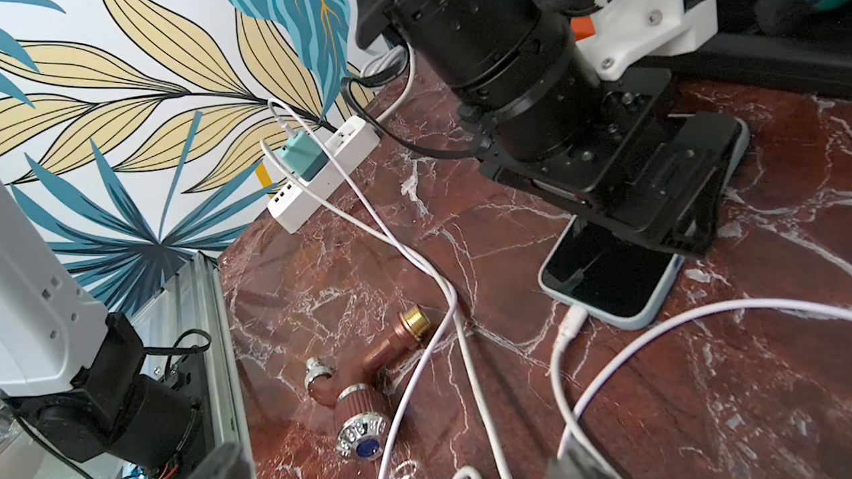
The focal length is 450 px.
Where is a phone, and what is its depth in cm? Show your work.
Pixel: (605, 274)
Opposite edges: (550, 254), (665, 297)
Size in the image = sqrt((665 - 550)^2 + (297 - 254)^2) = 123 px
True size ≈ 7.2 cm
Depth = focal length * true size / size in the image = 450 * 7.2 / 123 = 26.3 cm
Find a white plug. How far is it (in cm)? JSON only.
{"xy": [351, 143], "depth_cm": 55.6}
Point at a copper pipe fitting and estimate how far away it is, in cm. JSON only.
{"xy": [342, 389], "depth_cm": 32.6}
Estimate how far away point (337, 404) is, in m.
0.306
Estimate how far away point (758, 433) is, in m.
0.200
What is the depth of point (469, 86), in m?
0.203
